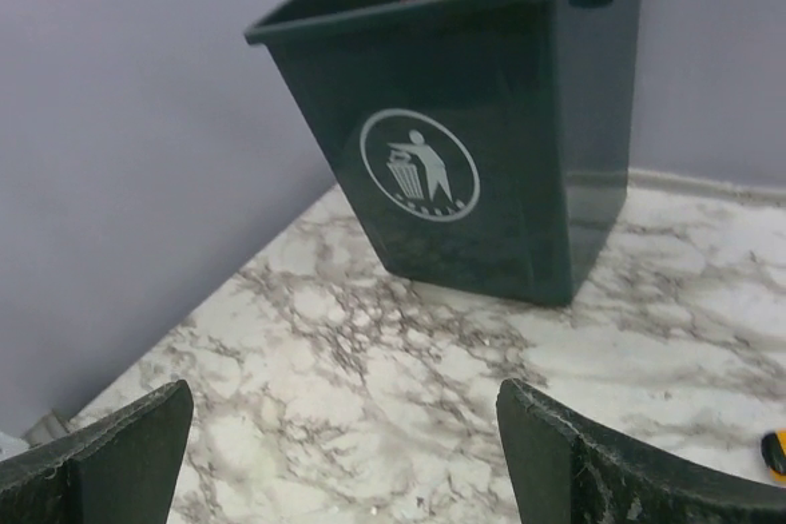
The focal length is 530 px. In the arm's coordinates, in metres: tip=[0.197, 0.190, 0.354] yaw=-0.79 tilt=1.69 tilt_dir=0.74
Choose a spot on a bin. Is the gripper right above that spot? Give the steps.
Bin: at (469, 120)
Where the gripper would land: below the image
Gap right in the image ≈ 0.073 m
Gap up in the image ≈ 0.340 m
Image right, in the arm's axes = (cos(yaw), sin(yaw)) = (cos(-0.79), sin(-0.79)) = (0.704, -0.710)
Image up, in the arm's axes = (-sin(yaw), cos(yaw)) = (0.710, 0.704)
Move = gap right × image right + gap up × image up = 0.073 × (0.704, -0.710) + 0.340 × (0.710, 0.704) = (0.293, 0.188) m
Target = tip + move = (0.197, 0.190) + (0.293, 0.188) = (0.490, 0.378) m
Length of the move = √(0.293² + 0.188²) = 0.348 m
Lined up (within 0.02 m)? 0.348 ≥ 0.02, so no
